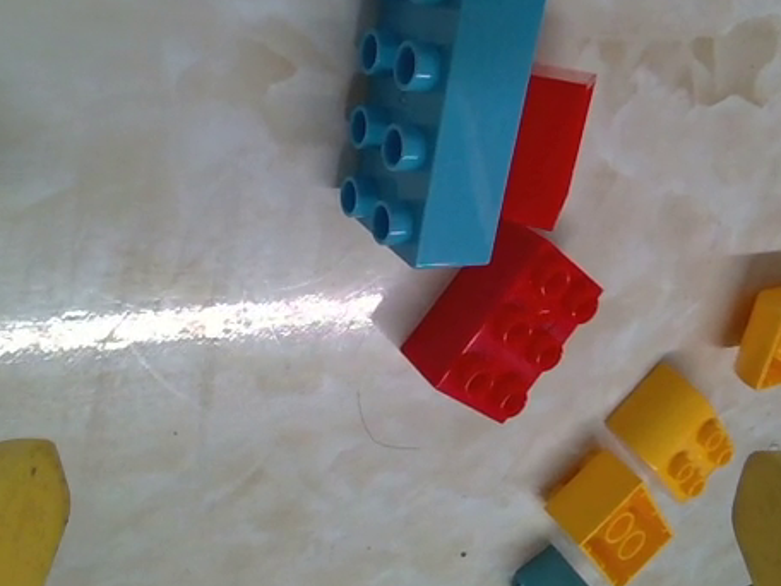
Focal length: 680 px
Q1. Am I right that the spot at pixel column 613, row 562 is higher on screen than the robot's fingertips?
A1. No.

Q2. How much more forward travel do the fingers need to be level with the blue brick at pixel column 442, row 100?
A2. Estimated 56 millimeters.

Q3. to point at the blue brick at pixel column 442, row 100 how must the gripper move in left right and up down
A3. Slide 7 millimeters to the right and 39 millimeters up.

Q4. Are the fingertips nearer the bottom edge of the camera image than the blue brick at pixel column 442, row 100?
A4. Yes.

